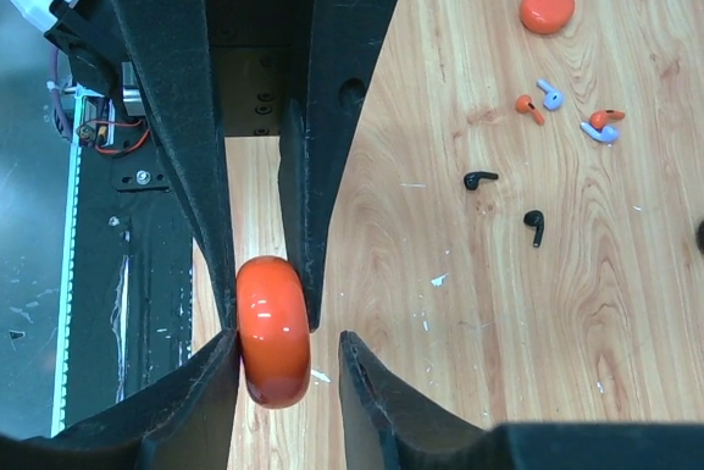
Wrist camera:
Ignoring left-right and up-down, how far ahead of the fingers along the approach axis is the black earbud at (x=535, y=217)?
Approx. 23.7cm.
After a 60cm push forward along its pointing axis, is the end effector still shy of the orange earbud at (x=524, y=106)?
Nope.
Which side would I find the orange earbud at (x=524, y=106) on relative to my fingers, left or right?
Right.
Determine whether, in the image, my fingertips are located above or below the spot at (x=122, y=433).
Above.
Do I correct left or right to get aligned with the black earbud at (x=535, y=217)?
Right.
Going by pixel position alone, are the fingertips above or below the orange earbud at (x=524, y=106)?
Below.
